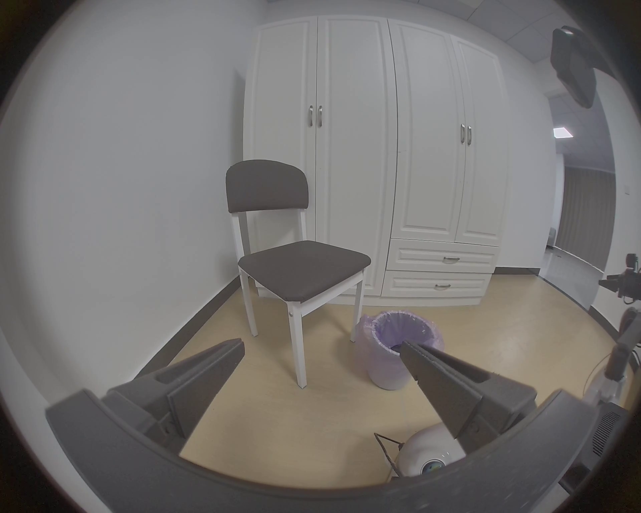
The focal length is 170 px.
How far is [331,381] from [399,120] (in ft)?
3.946

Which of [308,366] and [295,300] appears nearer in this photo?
[295,300]

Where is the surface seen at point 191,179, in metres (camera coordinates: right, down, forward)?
(-0.664, -0.402, 0.723)

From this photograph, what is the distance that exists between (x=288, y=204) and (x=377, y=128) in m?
0.571

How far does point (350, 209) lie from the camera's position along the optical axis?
2.808 feet

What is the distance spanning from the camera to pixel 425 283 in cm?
94.9

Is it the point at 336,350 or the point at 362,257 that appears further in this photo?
the point at 336,350

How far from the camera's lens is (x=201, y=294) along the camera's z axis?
2.802ft

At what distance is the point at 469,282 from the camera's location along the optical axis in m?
0.904

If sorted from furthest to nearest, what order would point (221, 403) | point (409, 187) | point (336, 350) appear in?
point (409, 187) → point (336, 350) → point (221, 403)

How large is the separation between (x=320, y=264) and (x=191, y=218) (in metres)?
0.731

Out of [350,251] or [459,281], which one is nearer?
[350,251]

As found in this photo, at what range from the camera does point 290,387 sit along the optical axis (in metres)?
0.558

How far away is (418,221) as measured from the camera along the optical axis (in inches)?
32.74

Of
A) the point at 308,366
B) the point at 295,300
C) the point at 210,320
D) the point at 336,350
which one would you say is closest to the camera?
the point at 295,300

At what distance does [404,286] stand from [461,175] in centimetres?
71.0

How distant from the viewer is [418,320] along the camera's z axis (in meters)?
0.582

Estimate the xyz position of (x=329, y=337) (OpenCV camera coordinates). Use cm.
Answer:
(4.3, 39.5, 80.4)

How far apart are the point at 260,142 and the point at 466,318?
5.202 feet

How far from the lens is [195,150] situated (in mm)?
703

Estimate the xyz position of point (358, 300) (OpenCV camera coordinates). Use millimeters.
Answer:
(157, 181, 703)

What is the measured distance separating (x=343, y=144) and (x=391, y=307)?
974 millimetres

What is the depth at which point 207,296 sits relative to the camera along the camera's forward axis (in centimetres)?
89.8
